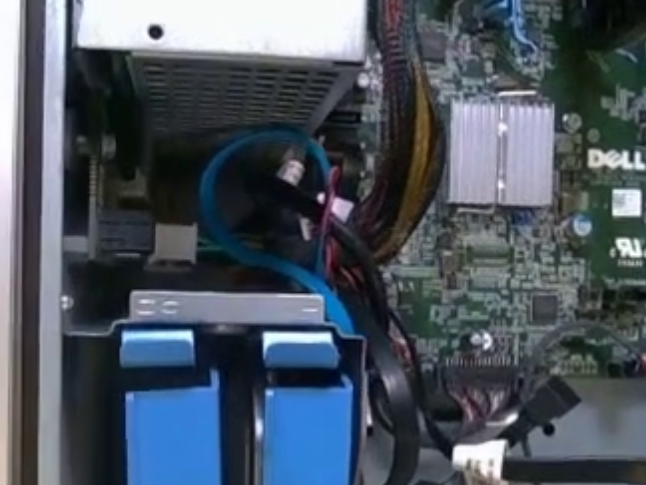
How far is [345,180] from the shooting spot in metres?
0.29

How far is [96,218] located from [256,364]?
0.05 meters

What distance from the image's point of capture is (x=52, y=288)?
0.519ft

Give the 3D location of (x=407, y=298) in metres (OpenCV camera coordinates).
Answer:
(0.034, 0.023, 0.322)

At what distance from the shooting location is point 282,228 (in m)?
0.25

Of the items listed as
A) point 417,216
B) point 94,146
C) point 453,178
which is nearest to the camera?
point 94,146

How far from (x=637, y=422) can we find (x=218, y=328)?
24.4cm

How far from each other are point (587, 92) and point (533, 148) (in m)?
0.04

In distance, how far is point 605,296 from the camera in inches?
13.20

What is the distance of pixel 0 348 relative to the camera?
313 millimetres

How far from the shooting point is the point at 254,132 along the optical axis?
234mm

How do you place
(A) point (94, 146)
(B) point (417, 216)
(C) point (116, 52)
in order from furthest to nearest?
1. (B) point (417, 216)
2. (A) point (94, 146)
3. (C) point (116, 52)

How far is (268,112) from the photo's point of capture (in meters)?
0.22

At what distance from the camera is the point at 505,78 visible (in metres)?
0.34

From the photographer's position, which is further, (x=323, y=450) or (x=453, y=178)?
(x=453, y=178)

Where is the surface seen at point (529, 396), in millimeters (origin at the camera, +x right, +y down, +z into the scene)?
(81, 60, 309)

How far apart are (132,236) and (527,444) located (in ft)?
0.64

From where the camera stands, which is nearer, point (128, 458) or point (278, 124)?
point (128, 458)

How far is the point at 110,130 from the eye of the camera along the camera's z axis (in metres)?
0.20

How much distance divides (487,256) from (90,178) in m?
0.19

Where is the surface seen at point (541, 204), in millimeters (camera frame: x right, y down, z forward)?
(88, -15, 327)

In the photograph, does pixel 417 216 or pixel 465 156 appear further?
pixel 465 156

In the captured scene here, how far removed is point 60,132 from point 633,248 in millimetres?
260
